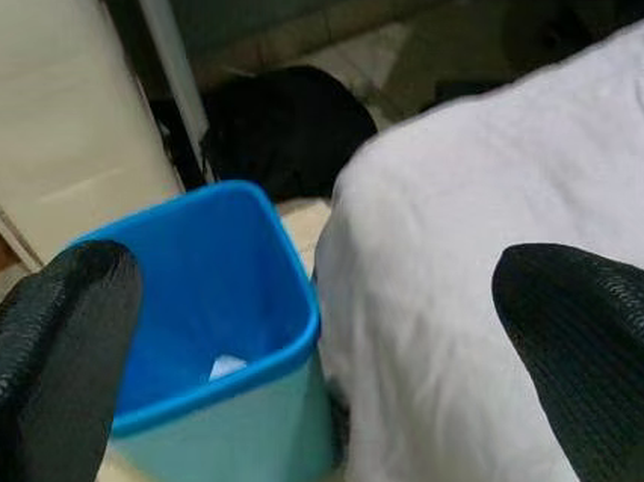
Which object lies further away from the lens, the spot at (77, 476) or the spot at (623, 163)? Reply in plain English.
Comparing the spot at (77, 476) with the spot at (623, 163), the object at greater depth is the spot at (623, 163).
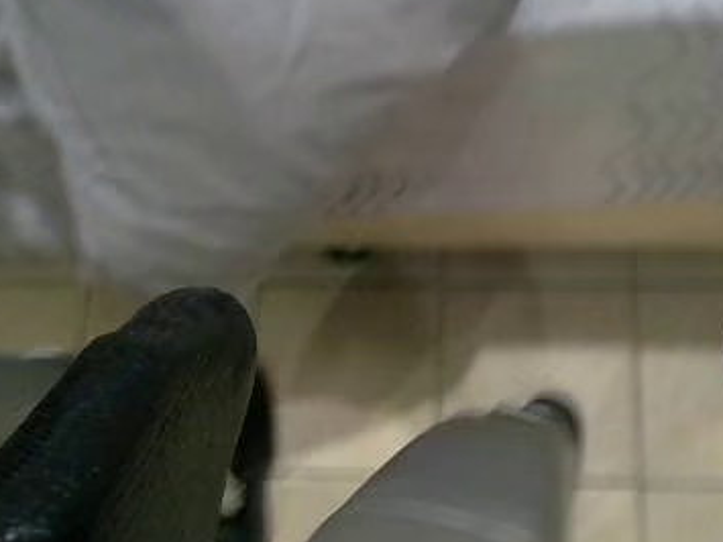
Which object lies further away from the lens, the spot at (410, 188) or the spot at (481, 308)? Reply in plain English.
Comparing the spot at (410, 188) with the spot at (481, 308), the object at greater depth is the spot at (481, 308).
